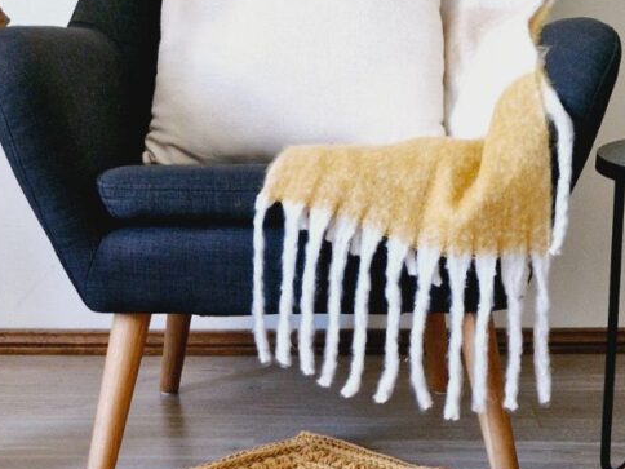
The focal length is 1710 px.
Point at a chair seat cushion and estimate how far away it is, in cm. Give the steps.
Position in the image: (216, 271)
Edge pixels: (93, 264), (501, 296)
Size in pixels = √((501 - 93)² + (296 - 264)²) = 409 px
True size ≈ 48.7 cm
Distance = focal length × true size / size in pixels = 1710 × 48.7 / 409 = 203.6 cm
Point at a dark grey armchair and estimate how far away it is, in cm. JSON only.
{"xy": [184, 206], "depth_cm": 201.2}
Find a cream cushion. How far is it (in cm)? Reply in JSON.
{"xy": [297, 18], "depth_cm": 227.1}
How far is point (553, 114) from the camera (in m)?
1.955
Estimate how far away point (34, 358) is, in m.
2.800
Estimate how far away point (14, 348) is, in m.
2.810
